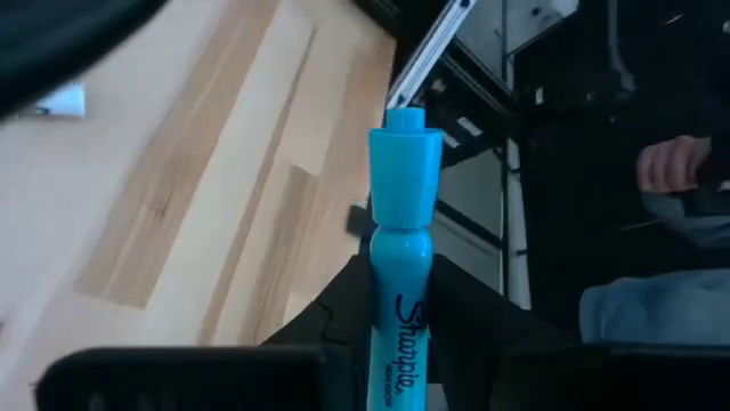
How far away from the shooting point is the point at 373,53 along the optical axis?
16.38 inches

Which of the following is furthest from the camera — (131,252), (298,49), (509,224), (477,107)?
(509,224)

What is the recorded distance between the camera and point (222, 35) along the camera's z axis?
29.8 cm

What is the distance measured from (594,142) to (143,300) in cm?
218.0

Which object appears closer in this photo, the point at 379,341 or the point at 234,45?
the point at 379,341

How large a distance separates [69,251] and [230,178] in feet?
0.344

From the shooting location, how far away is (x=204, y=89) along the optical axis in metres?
0.275

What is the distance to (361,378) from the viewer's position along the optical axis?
0.065 metres

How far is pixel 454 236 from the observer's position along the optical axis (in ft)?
5.747

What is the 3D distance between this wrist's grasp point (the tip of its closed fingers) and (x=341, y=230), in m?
0.212

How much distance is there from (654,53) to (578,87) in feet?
5.991

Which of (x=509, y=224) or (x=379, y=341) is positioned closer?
(x=379, y=341)

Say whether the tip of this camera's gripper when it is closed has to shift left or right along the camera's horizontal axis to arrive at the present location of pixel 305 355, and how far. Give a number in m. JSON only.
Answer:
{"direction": "left", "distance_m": 0.016}

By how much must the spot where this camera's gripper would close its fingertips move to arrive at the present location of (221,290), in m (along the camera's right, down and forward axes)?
(-0.106, 0.035, 0.134)

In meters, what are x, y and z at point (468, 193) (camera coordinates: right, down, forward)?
(0.524, -0.082, 1.920)

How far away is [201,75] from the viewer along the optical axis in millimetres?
277

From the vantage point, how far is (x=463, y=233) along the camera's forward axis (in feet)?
5.918

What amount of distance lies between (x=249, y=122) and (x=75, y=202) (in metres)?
0.128

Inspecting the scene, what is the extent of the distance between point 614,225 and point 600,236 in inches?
3.06

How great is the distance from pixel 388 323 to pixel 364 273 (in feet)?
0.049

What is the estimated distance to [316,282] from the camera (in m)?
0.289

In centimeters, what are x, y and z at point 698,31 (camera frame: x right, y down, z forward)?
(151.4, -81.2, 167.5)

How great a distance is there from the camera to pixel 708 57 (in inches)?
63.27

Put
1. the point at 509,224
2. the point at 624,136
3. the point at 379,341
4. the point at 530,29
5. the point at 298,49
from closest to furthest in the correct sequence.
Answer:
the point at 379,341 < the point at 298,49 < the point at 624,136 < the point at 509,224 < the point at 530,29

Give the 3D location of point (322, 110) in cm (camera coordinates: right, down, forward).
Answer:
(-4.2, -9.2, 34.3)

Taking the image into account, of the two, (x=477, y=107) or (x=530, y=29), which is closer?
(x=477, y=107)

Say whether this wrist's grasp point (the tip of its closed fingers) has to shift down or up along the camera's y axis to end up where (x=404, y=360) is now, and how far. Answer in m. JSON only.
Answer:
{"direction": "down", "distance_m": 0.019}
